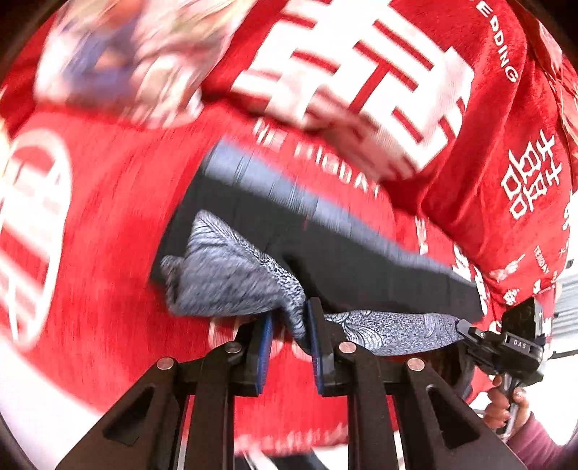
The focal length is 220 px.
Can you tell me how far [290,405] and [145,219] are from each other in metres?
0.252

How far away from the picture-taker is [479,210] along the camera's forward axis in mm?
353

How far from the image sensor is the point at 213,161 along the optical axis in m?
0.233

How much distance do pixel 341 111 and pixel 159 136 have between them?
0.234m

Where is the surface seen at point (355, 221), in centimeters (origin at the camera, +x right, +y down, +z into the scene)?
(9.8, -3.5, 31.6)

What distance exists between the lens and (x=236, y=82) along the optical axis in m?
0.209

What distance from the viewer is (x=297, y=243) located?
0.261 meters

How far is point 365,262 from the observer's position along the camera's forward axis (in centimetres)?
30.1

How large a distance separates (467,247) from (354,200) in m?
0.399

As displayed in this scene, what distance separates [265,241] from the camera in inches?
9.63

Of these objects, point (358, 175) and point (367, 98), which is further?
point (358, 175)

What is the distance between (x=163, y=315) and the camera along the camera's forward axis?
177 millimetres

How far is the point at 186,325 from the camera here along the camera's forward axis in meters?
0.183

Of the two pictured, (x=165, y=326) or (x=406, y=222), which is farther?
(x=406, y=222)

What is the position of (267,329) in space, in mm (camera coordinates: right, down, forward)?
(-10, 40, 99)

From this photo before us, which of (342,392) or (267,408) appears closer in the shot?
(342,392)

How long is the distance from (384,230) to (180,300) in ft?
1.170
